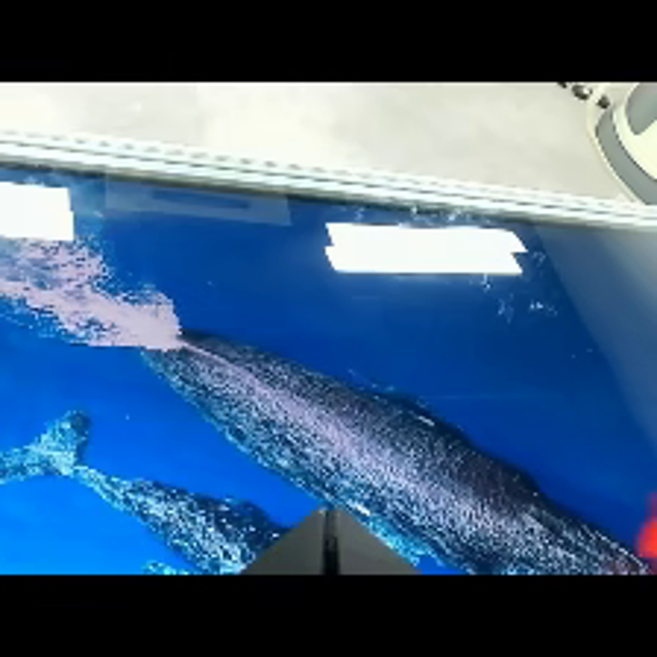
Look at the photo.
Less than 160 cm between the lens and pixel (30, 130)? Yes.
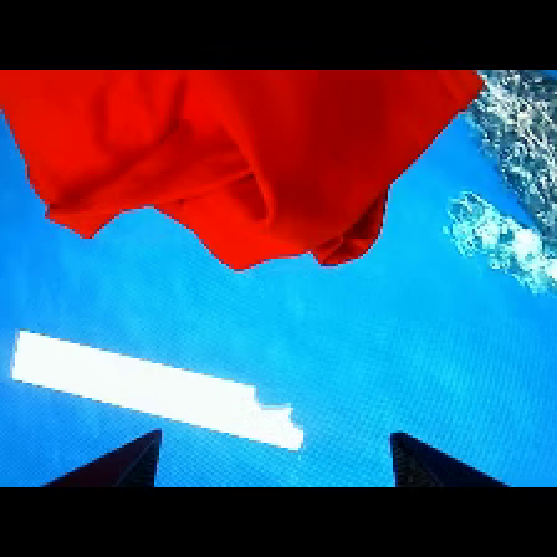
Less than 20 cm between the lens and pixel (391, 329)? No.
